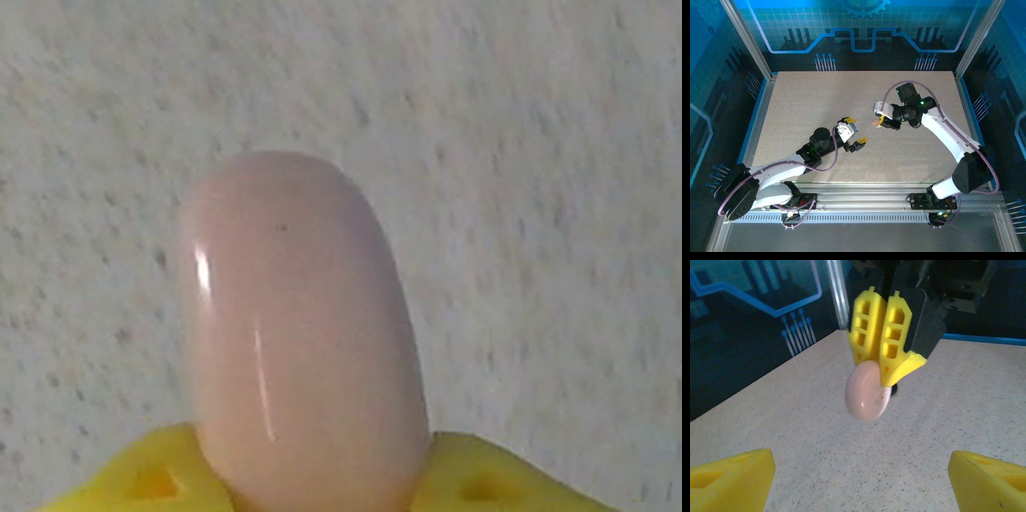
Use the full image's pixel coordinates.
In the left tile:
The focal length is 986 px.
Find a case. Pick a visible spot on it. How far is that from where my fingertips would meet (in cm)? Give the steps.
Where the fingertips would meet: at (329, 495), depth ≈ 9.3 cm
Case: at (299, 370), depth ≈ 8.0 cm
Forward = object depth − fingertip depth = 8.0 − 9.3 = -1.3 cm
Right of the fingertips ≈ -0.3 cm
Down from the fingertips ≈ -1.5 cm
Distance = √(forward² + right² + down²) = √((-1.3)² + (-0.3)² + (-1.5)²) = 2.0 cm
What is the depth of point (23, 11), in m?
0.300
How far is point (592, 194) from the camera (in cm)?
30.7
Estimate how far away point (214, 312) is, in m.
0.084
